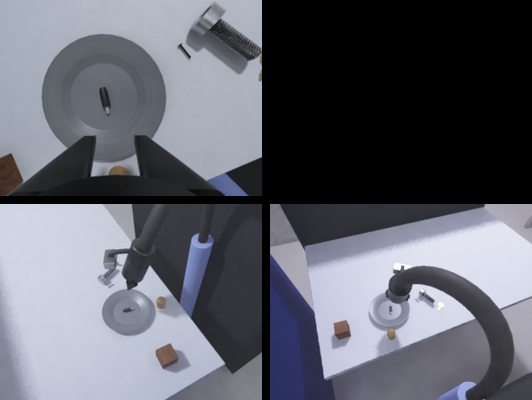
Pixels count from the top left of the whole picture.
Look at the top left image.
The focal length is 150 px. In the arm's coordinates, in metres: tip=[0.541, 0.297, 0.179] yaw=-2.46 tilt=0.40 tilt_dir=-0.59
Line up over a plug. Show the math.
Plug: at (105, 98)
Going straight down, the gripper lands at: (124, 108)
Offset right in the image ~ -0.027 m
Offset up in the image ~ 0.016 m
Image right, in the arm's axes = (cos(yaw), sin(yaw)) = (cos(-2.46), sin(-2.46)) = (-0.777, -0.630)
Image up, in the arm's axes = (-sin(yaw), cos(yaw)) = (0.630, -0.777)
Move = offset right * image right + offset up * image up = -0.027 * (-0.777, -0.630) + 0.016 * (0.630, -0.777) = (0.031, 0.005) m
Target = tip + move = (0.541, 0.297) + (0.031, 0.005) = (0.572, 0.302) m
Distance to move = sqrt(0.031**2 + 0.005**2) = 0.031 m
Lined up to begin with (within 0.02 m)? 0.031 >= 0.02, so no
